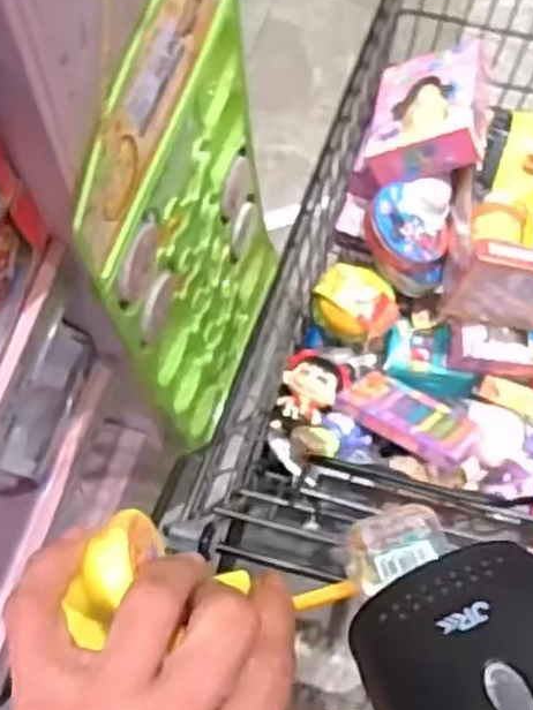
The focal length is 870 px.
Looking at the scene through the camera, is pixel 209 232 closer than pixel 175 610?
No

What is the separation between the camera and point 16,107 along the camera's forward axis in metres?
0.62

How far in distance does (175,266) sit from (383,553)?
2.130 feet

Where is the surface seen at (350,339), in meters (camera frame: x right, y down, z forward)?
(0.088, -0.015, 0.921)

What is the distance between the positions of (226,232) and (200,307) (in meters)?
0.10

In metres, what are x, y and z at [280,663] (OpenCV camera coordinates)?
(0.005, 0.104, 0.285)

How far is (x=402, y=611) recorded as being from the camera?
0.25 meters

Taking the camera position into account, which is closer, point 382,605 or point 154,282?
point 382,605

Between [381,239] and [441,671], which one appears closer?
[441,671]

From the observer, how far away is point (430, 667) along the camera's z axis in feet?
0.77

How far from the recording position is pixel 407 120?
91.9 centimetres

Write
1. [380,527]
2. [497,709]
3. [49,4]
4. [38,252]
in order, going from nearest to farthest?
[497,709] → [380,527] → [49,4] → [38,252]

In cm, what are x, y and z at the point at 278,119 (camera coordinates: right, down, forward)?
(2.3, -44.3, 169.1)

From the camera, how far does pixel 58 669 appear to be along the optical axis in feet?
0.88

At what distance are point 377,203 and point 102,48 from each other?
1.213 feet

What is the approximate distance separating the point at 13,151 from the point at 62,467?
43.0cm

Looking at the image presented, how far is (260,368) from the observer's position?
49.85 inches

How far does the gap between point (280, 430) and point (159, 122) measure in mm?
342

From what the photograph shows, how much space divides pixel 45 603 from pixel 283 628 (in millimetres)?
82

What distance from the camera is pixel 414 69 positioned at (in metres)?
0.95

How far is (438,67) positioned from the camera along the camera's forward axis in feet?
3.05

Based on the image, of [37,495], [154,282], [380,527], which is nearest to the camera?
[380,527]

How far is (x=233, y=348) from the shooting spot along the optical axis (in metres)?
1.25
